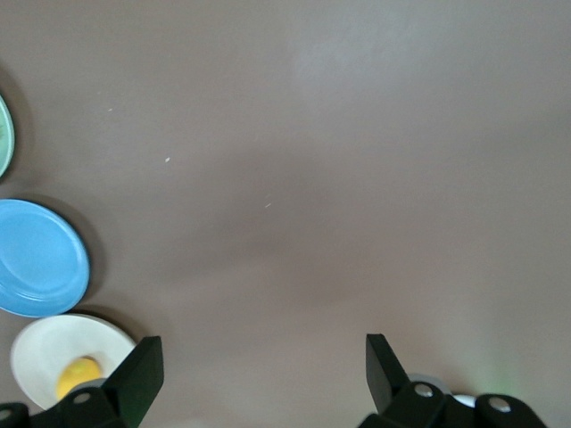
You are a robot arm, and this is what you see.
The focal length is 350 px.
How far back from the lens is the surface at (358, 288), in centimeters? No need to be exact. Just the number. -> 56
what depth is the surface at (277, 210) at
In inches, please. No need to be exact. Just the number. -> 21
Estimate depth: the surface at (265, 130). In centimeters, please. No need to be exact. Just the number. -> 49
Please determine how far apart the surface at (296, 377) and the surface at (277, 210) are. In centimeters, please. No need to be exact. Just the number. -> 32
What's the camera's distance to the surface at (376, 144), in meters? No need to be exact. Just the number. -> 0.49
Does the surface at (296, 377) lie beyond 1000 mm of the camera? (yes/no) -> No
